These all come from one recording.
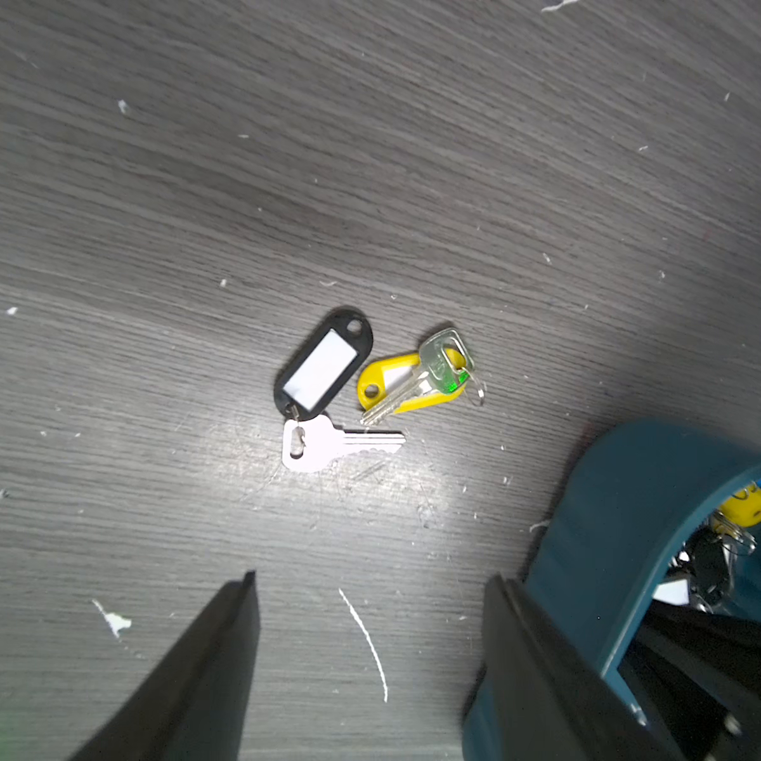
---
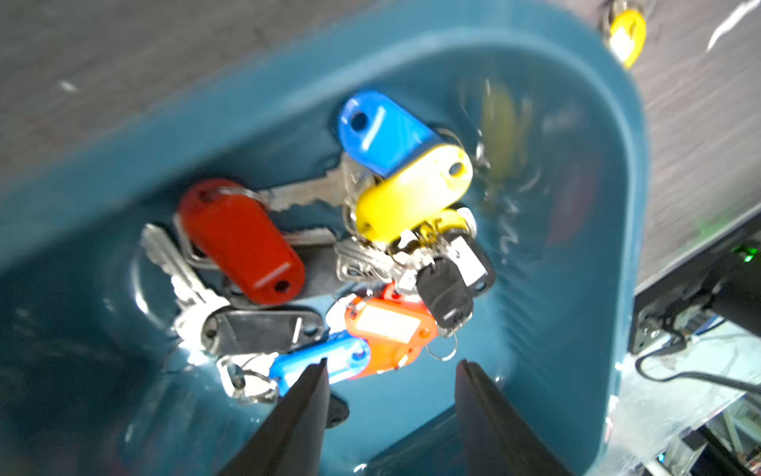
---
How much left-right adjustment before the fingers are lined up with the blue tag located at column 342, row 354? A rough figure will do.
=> left by 2 cm
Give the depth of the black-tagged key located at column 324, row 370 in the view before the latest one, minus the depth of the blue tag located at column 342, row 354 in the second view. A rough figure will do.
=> 4 cm
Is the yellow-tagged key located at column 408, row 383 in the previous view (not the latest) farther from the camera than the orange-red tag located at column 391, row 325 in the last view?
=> yep
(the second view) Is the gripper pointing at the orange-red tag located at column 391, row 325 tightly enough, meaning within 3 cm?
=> yep
